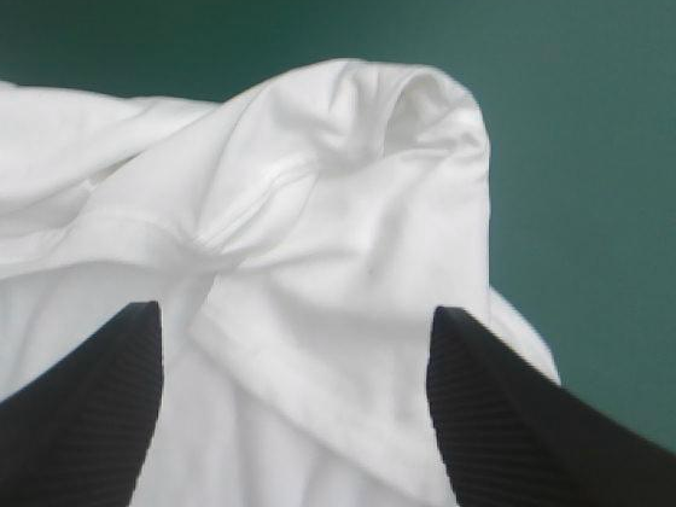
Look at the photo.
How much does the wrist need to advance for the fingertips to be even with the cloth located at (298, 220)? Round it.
around 16 cm
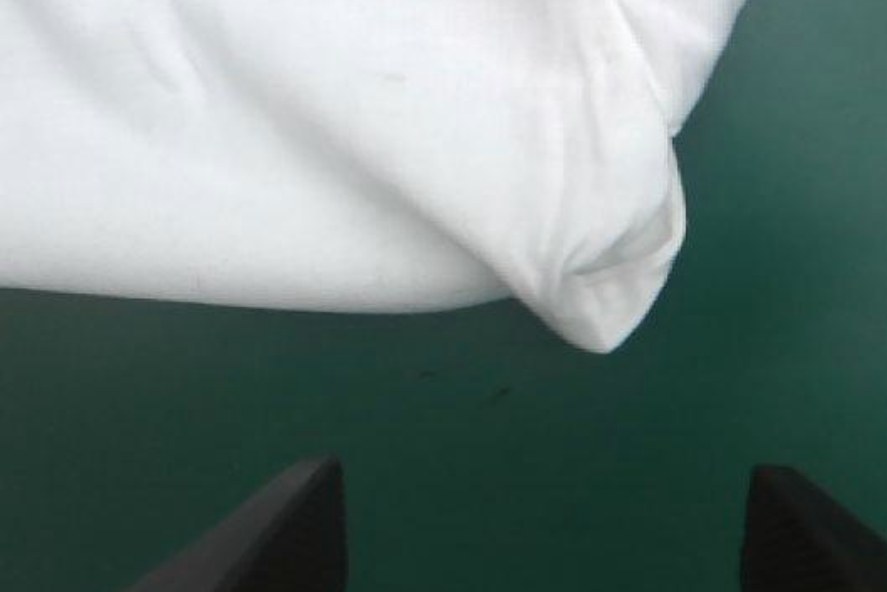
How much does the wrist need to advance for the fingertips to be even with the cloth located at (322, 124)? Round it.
around 8 cm
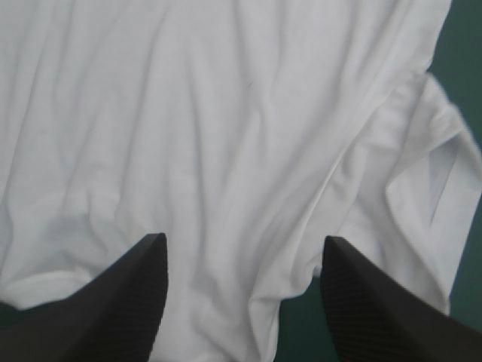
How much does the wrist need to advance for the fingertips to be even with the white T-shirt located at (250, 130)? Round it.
around 19 cm
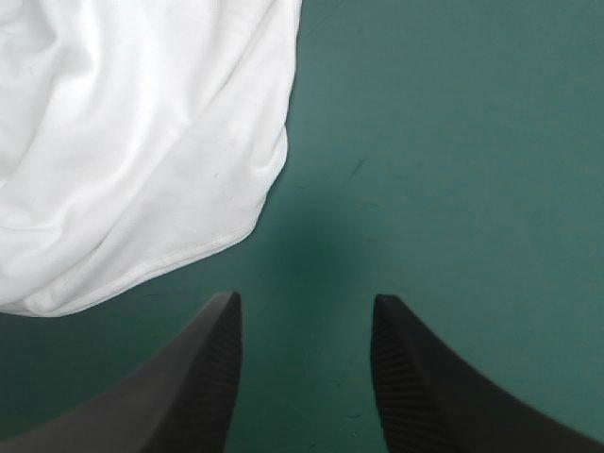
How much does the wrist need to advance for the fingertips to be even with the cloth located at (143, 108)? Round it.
around 16 cm
